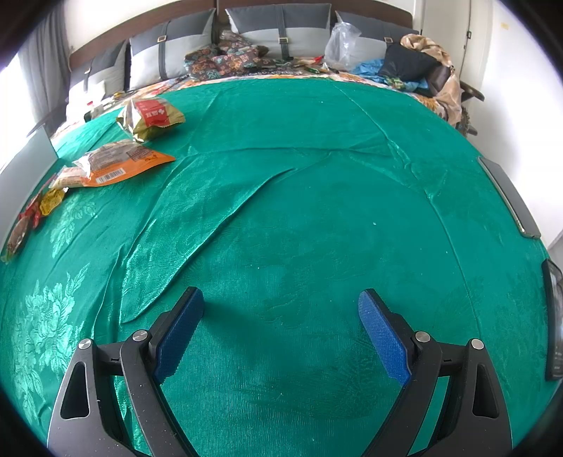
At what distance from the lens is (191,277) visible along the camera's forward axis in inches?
5.06

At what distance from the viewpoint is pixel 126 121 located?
0.23m

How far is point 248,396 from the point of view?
3.45 inches

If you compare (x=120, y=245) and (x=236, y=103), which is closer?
(x=120, y=245)

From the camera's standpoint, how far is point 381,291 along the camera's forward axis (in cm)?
12.2

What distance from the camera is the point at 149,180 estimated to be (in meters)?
0.19

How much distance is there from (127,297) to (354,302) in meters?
0.15

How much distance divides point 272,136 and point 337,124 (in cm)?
9.6

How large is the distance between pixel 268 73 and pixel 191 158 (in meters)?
0.81

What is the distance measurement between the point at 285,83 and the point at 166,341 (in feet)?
1.62

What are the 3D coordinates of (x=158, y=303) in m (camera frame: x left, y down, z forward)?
(0.075, 0.043, 0.117)

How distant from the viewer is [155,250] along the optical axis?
0.461ft

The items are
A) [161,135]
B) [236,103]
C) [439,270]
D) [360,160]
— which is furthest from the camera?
[236,103]

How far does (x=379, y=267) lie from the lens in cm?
13.2

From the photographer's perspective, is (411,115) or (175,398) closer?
(175,398)

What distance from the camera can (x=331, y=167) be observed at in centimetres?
19.5

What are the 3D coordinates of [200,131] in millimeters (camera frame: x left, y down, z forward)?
(102, -133, 249)
